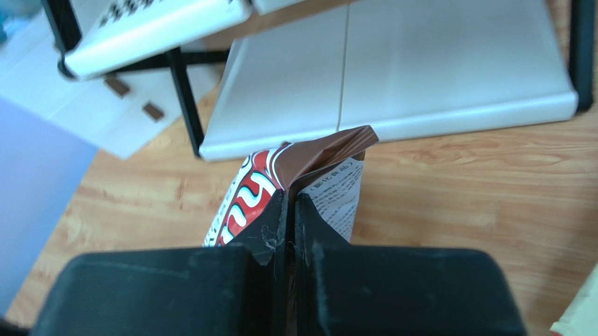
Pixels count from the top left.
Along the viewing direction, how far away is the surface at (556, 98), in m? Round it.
approximately 0.28 metres
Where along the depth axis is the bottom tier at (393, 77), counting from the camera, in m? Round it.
approximately 0.37 metres
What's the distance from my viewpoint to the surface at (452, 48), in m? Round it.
approximately 0.35 metres
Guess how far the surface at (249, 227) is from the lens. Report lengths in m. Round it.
approximately 0.10 metres
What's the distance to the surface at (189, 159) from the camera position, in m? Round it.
approximately 0.52 metres
